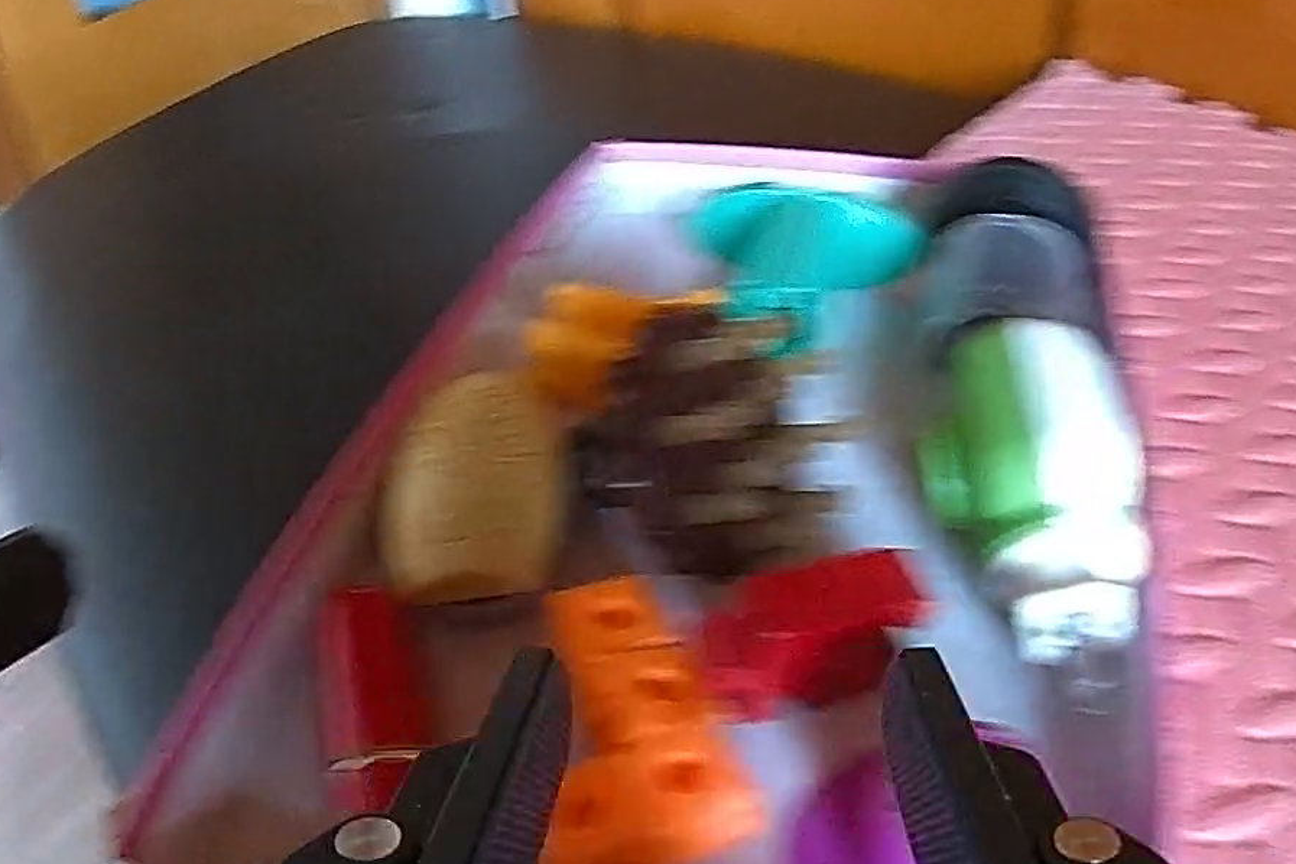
What does the red block at x=804, y=633 measure across?
2 inches
what is distance of the red block at x=804, y=633 to the camera
6 inches
